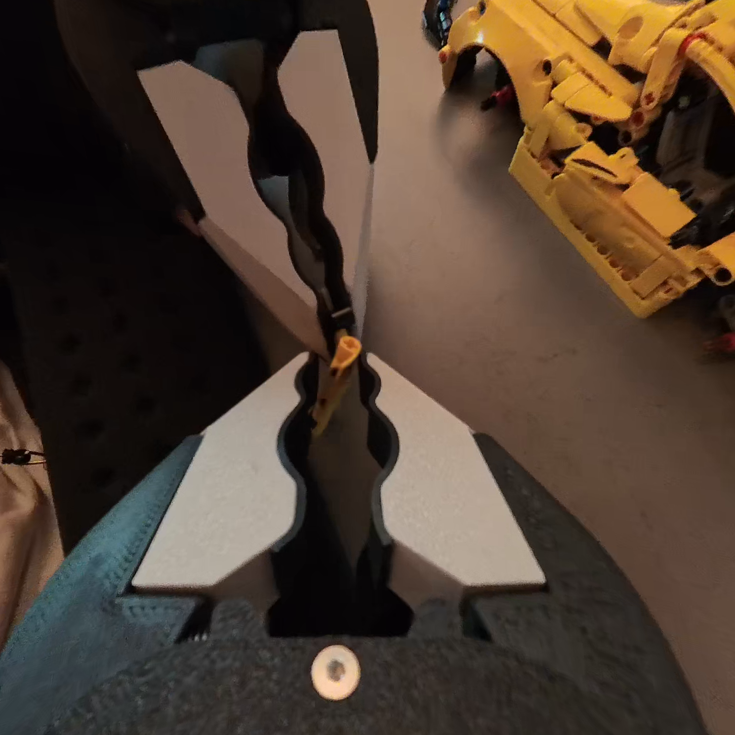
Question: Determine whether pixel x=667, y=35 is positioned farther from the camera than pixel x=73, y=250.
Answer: No.

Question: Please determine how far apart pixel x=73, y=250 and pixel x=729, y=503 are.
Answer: 30.6 cm.

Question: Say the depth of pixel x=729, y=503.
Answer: 16.0 cm.

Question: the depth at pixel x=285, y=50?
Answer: 14.1 cm.

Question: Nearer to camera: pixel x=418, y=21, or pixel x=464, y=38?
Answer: Pixel x=464, y=38.

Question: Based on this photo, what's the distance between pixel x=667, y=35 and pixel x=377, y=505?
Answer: 19.4 cm.

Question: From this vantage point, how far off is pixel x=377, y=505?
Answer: 7.6 cm.

